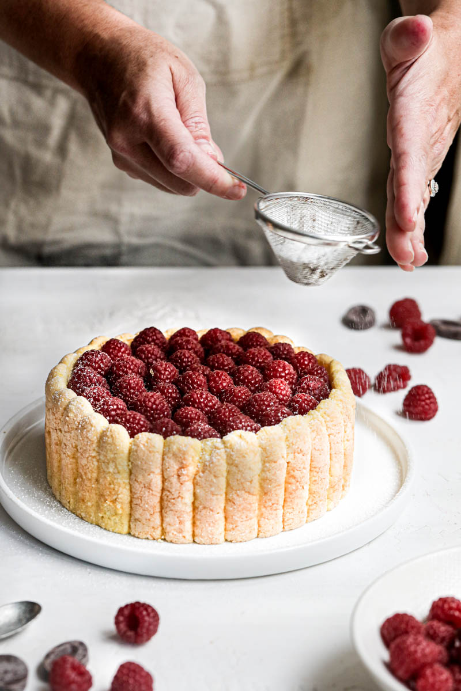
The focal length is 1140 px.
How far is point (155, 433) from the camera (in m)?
0.694
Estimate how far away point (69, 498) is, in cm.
70.9
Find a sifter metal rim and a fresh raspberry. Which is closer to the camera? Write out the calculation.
Sifter metal rim: at (322, 239), depth ~ 68.9 cm
Fresh raspberry: at (413, 655), depth ~ 55.0 cm
Depths: 55.0 < 68.9
Answer: fresh raspberry
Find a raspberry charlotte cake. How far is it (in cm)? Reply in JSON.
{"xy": [198, 435], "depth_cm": 68.7}
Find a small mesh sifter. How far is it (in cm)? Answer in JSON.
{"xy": [312, 232], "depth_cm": 79.9}
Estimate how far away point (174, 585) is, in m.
0.656
